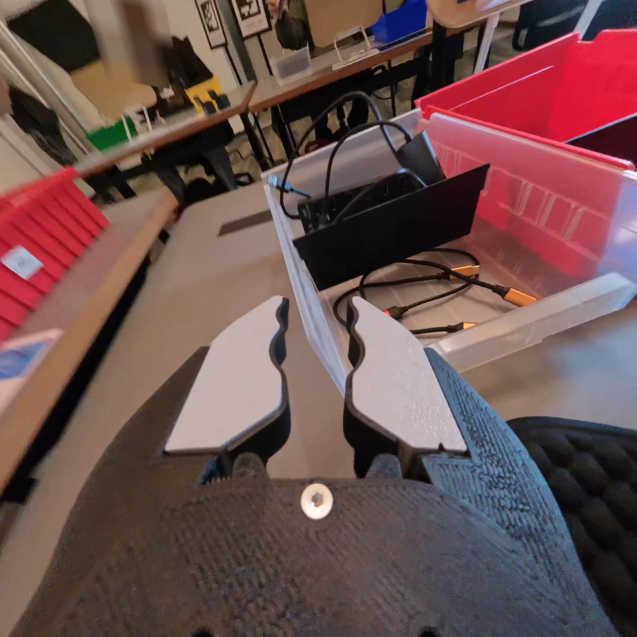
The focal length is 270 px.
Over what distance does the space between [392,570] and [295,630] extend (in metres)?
0.02

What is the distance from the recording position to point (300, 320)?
0.30 metres

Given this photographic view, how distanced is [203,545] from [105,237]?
629mm

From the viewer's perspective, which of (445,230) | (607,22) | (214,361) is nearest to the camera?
(214,361)

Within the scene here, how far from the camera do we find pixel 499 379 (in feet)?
0.67

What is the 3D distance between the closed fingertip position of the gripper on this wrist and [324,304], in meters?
0.16

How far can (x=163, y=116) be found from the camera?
1.92 m

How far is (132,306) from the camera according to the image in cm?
42.9

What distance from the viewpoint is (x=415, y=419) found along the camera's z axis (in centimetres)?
6.9

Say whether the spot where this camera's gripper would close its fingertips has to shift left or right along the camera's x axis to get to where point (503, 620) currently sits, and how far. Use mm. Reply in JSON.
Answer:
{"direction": "right", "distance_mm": 26}

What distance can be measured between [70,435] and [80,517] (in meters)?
0.34

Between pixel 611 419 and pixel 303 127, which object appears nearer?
pixel 611 419

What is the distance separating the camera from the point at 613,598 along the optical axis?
0.12 metres

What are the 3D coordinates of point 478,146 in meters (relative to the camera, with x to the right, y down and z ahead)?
(0.155, -0.167, 0.259)

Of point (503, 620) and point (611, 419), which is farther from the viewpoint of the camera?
point (611, 419)

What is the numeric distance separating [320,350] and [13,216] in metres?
0.52

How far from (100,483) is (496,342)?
0.673 ft

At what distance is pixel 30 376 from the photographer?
288mm

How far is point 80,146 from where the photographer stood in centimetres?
383.3

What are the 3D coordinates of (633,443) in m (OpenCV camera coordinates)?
(0.172, 0.068, 0.146)

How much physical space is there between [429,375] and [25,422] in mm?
391

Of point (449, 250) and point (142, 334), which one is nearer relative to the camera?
point (449, 250)

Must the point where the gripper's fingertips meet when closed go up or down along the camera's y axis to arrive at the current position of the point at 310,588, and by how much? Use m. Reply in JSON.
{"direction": "down", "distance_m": 0.050}

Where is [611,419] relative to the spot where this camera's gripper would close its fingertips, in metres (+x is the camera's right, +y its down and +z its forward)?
(0.186, 0.074, 0.026)

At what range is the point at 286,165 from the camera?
1.109 feet

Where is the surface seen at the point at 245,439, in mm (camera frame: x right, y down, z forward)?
(-18, 29, 65)

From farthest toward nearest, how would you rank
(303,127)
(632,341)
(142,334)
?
(303,127), (142,334), (632,341)
